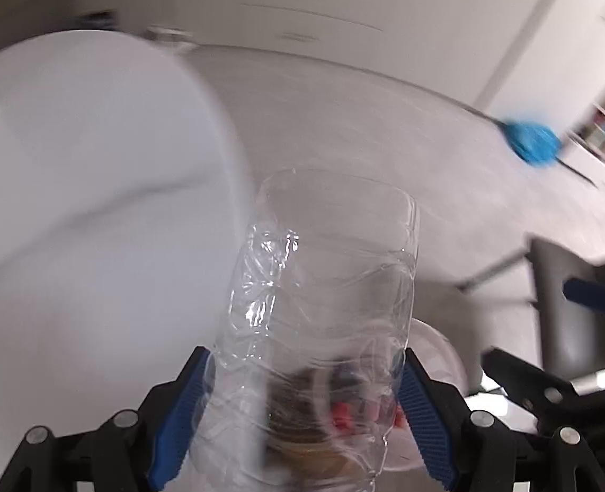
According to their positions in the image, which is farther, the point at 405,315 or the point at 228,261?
the point at 228,261

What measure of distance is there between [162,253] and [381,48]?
6.051 feet

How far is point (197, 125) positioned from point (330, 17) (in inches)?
63.35

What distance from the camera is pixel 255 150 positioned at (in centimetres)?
131.9

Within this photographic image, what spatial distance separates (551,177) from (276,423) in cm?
245.6

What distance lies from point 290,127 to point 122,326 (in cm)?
135.1

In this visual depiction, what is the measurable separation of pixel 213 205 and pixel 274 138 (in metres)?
1.18

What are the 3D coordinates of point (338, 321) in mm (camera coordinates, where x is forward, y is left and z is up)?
(135, -15, -32)

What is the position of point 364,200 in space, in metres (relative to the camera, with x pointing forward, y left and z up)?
(0.169, -0.032, 0.024)

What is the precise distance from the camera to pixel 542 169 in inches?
69.33

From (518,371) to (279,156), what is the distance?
51.10 inches

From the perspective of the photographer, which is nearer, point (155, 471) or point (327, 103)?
point (155, 471)

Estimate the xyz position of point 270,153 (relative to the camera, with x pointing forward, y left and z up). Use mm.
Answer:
(1323, 130, 388)

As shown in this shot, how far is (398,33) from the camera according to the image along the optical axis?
147.4 cm

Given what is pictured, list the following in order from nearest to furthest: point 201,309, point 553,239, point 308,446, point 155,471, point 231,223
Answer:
point 155,471, point 308,446, point 201,309, point 231,223, point 553,239

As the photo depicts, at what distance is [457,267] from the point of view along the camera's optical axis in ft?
3.98

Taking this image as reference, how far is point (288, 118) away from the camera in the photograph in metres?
1.46

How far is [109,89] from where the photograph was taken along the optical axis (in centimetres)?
34.7

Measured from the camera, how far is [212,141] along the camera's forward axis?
1.045ft

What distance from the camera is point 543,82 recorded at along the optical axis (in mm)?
1435

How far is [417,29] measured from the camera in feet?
4.67

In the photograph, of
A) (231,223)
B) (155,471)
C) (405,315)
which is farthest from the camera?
(231,223)

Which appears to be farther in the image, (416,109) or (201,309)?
(416,109)
